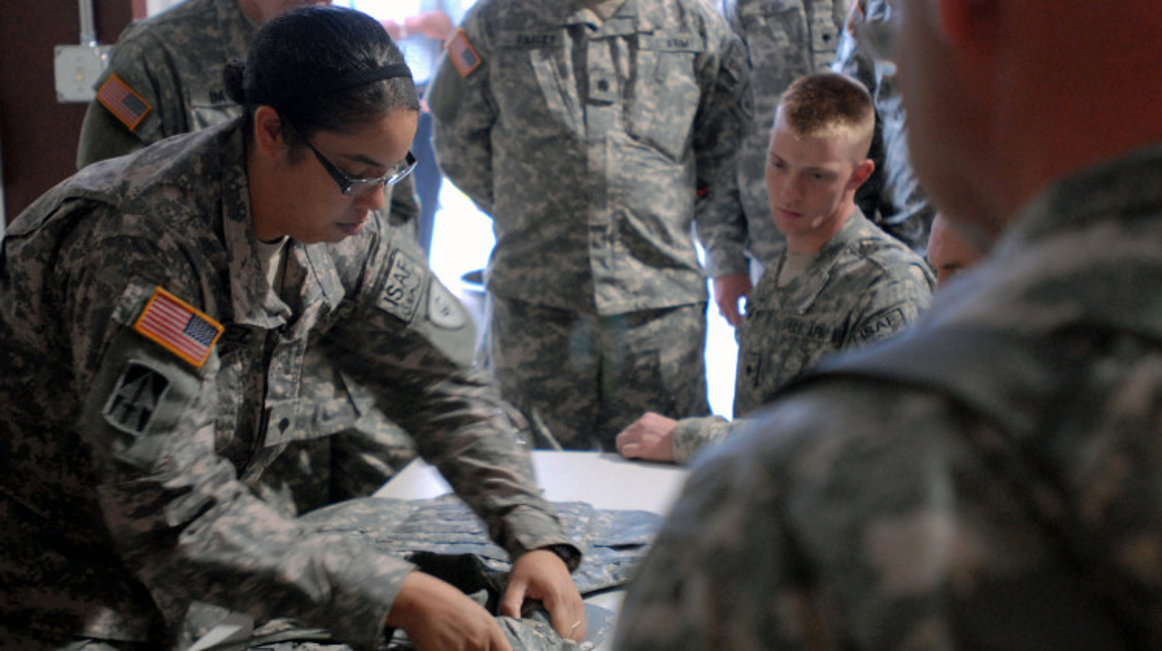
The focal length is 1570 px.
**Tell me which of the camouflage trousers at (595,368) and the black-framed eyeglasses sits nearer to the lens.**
I'd say the black-framed eyeglasses.

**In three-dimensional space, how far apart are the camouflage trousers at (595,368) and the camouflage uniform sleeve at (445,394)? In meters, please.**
Best guess: 0.85 m.

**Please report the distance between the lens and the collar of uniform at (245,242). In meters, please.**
1.61 m from the camera.

